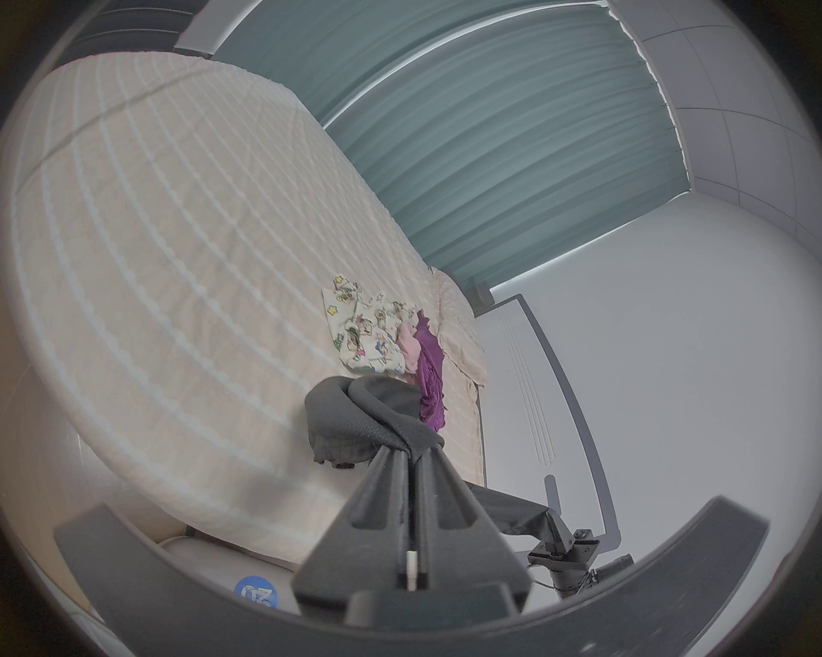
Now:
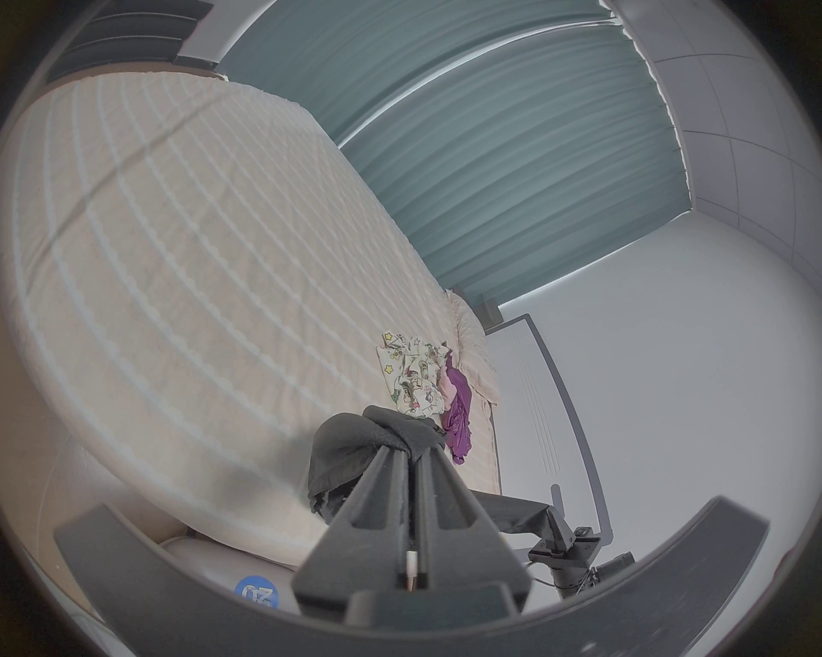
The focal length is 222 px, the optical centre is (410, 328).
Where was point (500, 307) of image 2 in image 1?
[492, 290]
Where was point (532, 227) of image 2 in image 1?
[523, 204]
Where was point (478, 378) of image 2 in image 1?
[461, 354]
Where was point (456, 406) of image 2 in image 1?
[422, 369]
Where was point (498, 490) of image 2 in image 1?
[483, 481]
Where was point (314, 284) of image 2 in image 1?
[256, 216]
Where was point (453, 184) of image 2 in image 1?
[438, 161]
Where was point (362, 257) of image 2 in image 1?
[325, 209]
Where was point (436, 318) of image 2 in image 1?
[413, 286]
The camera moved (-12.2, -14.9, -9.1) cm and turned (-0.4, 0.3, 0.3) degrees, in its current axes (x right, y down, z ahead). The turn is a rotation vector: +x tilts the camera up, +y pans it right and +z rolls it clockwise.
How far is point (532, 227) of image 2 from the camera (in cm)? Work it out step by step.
Match in image 1: (523, 204)
Lens distortion: too large to triangulate
Estimated depth ≈ 147.2 cm
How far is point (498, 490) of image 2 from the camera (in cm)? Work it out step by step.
Match in image 1: (483, 481)
Lens distortion: too large to triangulate
Estimated depth ≈ 83.8 cm
